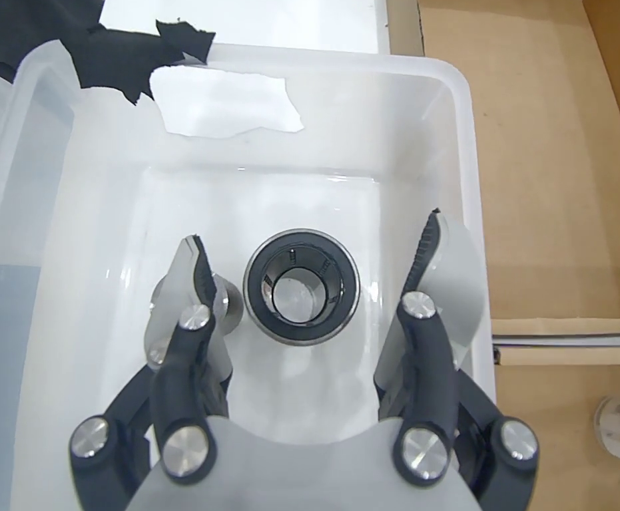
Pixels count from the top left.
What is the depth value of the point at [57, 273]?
16.5 centimeters or so.
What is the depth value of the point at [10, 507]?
13.8 centimeters or so.
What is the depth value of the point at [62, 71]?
13.7 centimeters or so.
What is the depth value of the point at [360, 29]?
25.6 centimeters or so.
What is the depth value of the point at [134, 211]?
21.8 centimeters or so.
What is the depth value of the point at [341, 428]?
19.9 centimeters or so.
